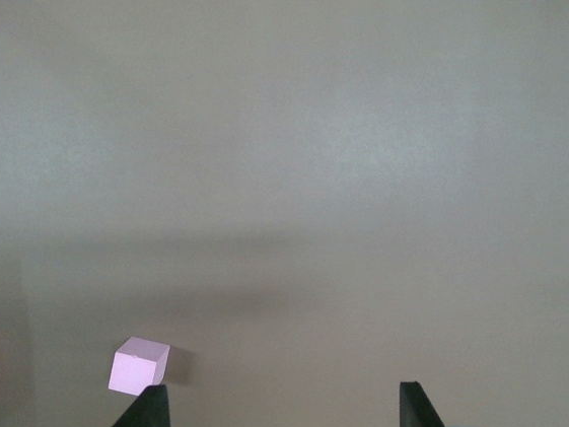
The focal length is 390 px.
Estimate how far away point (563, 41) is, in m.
0.546
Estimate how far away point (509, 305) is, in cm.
61.3
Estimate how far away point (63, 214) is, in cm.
59.2
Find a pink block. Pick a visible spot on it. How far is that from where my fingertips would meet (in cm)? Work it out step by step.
Where the fingertips would meet: at (286, 387), depth ~ 16.4 cm
Pink block: at (141, 359), depth ~ 56.4 cm
Forward = object depth - fingertip depth = 56.4 - 16.4 = 40.0 cm
Right of the fingertips ~ -23.6 cm
Down from the fingertips ~ 10.6 cm
Distance = sqrt(forward**2 + right**2 + down**2) = sqrt(40.0**2 + (-23.6)**2 + 10.6**2) = 47.6 cm
